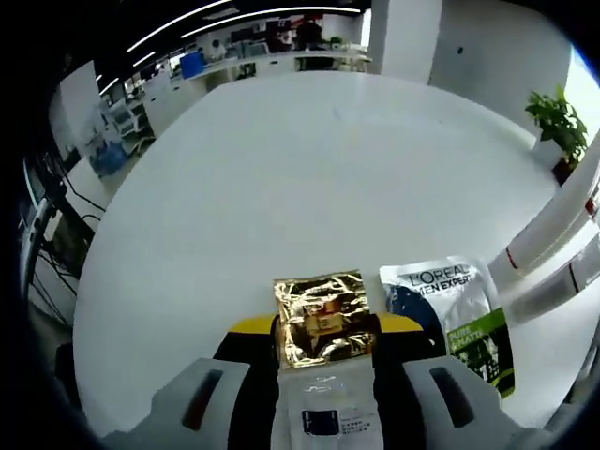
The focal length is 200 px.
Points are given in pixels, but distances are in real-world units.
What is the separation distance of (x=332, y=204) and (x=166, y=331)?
0.191 meters

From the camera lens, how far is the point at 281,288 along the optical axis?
0.135 meters

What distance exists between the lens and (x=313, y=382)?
0.330ft

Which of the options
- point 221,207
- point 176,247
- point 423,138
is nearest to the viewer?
point 176,247

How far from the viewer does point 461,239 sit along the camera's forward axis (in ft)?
0.537

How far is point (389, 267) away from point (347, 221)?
55mm

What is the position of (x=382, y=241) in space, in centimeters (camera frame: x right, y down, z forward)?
(5.4, 0.9, 16.3)

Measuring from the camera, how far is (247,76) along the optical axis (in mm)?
3202

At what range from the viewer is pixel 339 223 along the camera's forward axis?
0.570ft

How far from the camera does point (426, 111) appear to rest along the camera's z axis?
38.3cm

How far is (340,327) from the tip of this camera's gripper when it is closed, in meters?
0.022

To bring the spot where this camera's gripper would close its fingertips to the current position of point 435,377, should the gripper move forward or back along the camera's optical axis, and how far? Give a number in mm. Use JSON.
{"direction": "back", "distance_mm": 76}

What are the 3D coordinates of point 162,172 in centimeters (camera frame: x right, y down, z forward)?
(-25.3, -9.3, 23.4)

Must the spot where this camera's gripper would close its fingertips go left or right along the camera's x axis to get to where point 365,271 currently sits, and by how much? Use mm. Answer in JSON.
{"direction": "right", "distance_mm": 37}

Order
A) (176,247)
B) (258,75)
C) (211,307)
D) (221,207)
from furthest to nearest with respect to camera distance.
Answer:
1. (258,75)
2. (221,207)
3. (176,247)
4. (211,307)

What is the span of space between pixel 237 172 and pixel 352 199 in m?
0.140

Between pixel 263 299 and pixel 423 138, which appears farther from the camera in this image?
pixel 423 138

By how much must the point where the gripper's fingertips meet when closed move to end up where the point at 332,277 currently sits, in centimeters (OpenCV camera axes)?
(1.2, -1.6, 1.7)

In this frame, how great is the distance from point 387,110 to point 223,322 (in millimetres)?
453

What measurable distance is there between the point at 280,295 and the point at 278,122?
29.0 cm

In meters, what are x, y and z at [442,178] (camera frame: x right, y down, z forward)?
(0.161, -0.068, 0.217)

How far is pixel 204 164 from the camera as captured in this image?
0.234m

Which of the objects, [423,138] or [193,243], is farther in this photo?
[423,138]

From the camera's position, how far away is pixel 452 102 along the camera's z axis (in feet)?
1.717

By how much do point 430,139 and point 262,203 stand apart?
30.1cm

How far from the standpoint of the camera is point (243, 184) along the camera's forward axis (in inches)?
8.09
